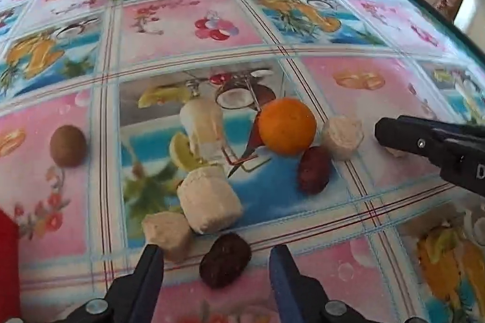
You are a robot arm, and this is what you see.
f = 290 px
In the photo, the dark wrinkled date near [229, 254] appears, relative to the brown round fruit near [67, 141], more to the right.
Along the image's vertical axis, the dark wrinkled date is displaced from the brown round fruit near [67, 141] in this direction: down.
